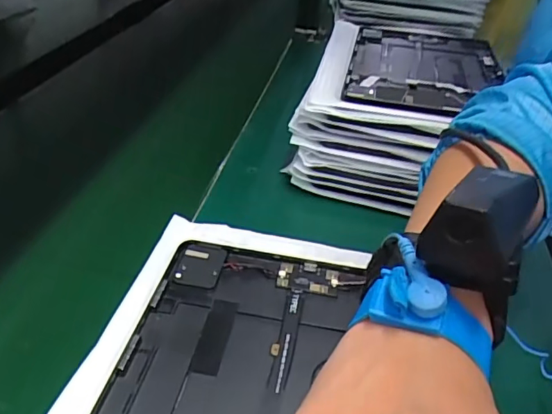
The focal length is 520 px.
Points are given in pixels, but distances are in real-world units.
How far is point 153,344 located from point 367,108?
1.007 ft

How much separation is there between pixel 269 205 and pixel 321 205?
0.184ft

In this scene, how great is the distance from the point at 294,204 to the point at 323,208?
0.107 ft

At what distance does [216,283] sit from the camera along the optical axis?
30.4cm

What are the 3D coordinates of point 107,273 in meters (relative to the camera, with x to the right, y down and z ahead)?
(-0.147, 0.058, 0.449)

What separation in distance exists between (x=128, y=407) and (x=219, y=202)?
317mm

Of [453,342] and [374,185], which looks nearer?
[453,342]

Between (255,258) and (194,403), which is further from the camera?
(255,258)

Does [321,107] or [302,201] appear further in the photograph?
[302,201]

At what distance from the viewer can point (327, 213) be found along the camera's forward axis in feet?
1.78

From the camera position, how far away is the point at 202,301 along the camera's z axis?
29.4cm

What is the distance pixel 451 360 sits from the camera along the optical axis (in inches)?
7.95

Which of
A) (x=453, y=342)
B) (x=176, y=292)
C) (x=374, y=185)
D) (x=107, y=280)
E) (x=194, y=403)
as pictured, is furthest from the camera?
(x=374, y=185)

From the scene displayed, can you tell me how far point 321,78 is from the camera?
0.59 meters

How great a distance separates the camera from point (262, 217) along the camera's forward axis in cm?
54.8

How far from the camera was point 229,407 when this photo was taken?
24.2 centimetres

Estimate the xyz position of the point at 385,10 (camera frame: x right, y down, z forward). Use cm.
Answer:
(21.8, -39.4, 103.4)

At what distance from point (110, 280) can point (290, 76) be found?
662 millimetres

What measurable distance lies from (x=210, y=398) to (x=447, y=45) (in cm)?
58.6

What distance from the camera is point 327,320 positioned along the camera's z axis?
28.8 centimetres

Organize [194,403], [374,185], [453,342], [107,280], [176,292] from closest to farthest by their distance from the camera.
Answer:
[453,342], [194,403], [176,292], [107,280], [374,185]

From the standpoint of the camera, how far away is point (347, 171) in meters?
0.52

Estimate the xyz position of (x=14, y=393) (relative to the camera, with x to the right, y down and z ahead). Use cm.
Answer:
(-17.2, 12.3, 34.0)
